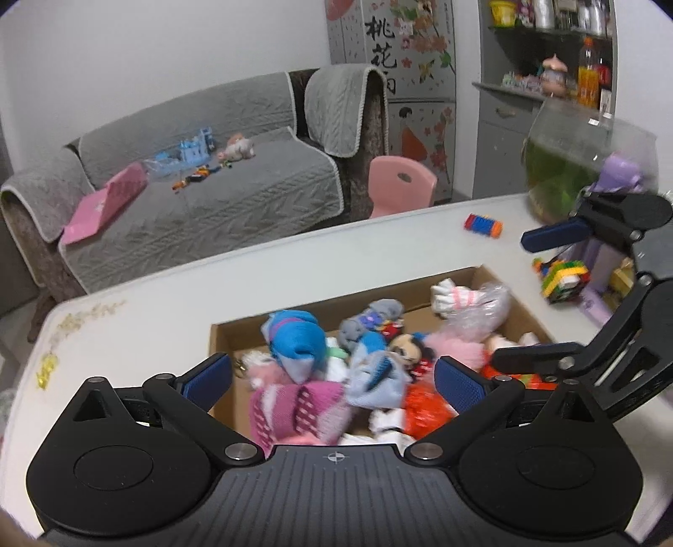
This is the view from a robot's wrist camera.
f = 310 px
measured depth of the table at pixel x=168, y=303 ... 16.8 inches
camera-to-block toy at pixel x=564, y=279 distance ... 12.6 inches
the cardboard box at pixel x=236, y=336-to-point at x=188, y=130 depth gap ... 37.4 inches
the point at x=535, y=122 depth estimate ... 17.7 inches
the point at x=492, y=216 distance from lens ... 21.7 inches
